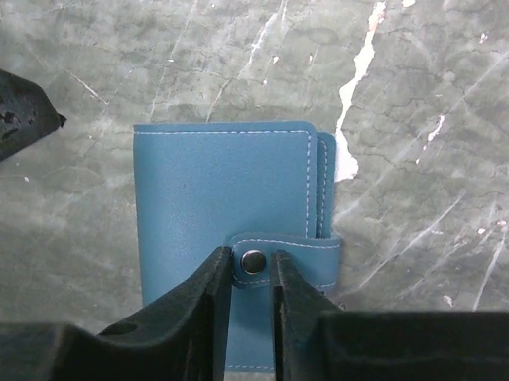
camera-to-card holder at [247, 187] distance - 14.8 centimeters
